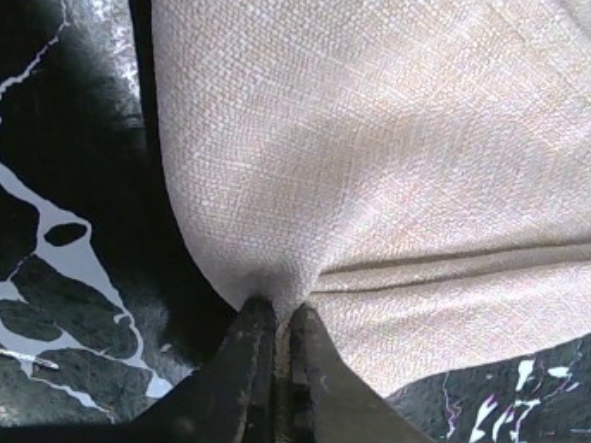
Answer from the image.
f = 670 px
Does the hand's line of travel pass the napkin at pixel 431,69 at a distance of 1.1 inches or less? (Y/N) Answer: N
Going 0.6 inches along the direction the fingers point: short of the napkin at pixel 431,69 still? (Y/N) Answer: Y
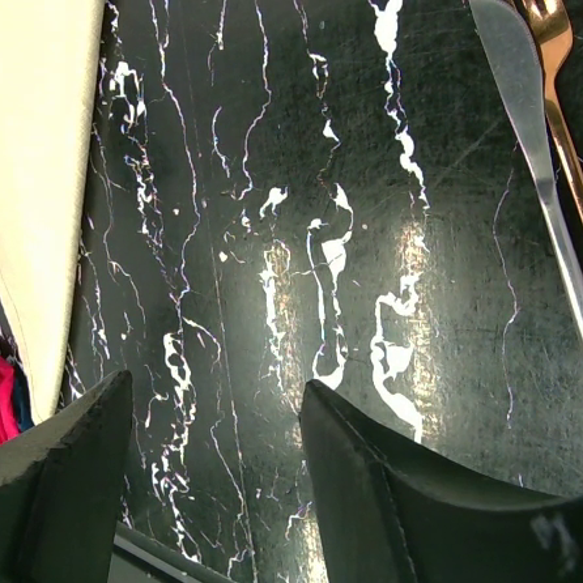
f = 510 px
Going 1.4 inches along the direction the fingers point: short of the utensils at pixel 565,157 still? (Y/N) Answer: Y
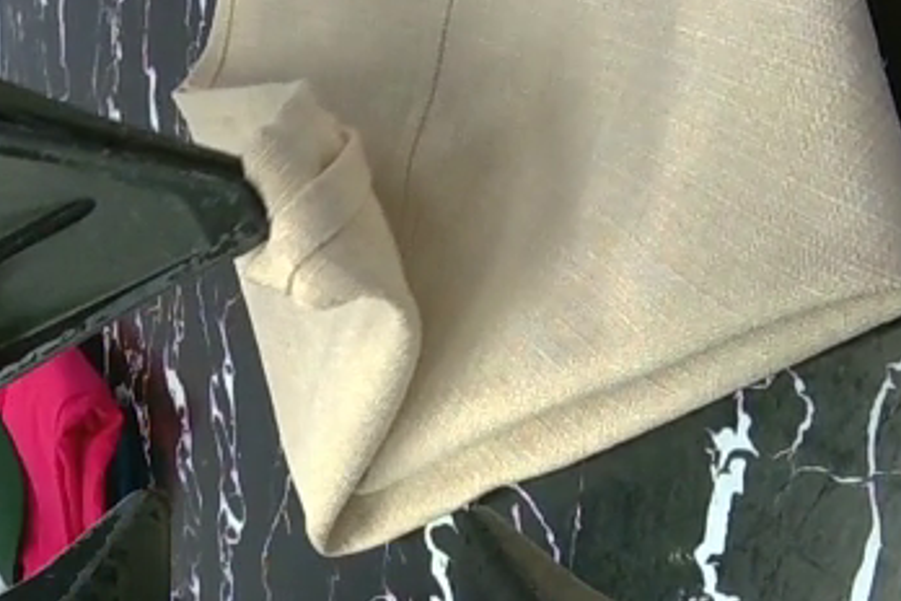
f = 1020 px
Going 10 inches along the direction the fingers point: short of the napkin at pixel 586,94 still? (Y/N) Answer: N
